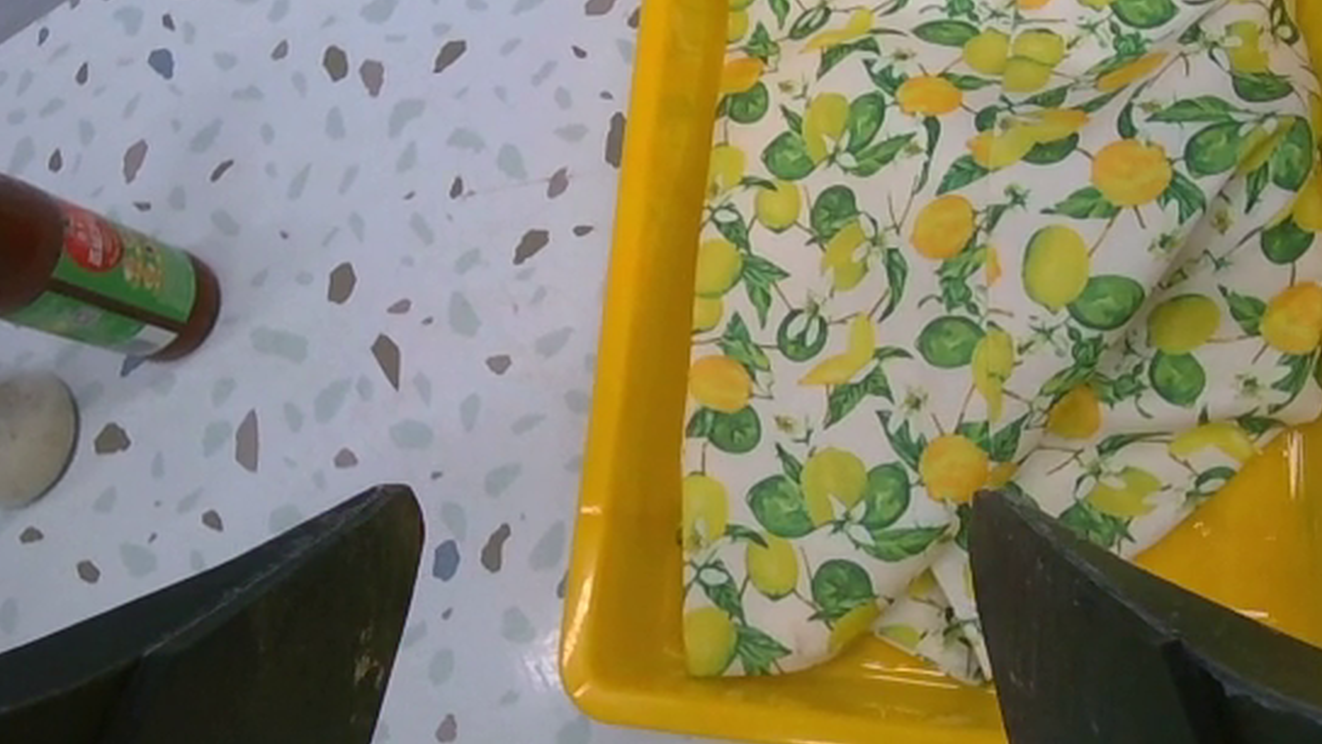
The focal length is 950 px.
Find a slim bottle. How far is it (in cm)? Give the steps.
Pixel: (44, 266)
Edges: (59, 333), (92, 213)
Span in the image = √((92 − 59)² + (333 − 213)²) = 124 px
True span ≈ 4.9 cm
Depth = focal length × true span / span in the image = 950 × 4.9 / 124 = 37.5 cm
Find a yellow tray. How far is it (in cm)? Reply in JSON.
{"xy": [1320, 540], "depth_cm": 29.8}
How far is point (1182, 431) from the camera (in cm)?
31.5
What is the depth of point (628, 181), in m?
0.33
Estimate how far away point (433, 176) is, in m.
0.42
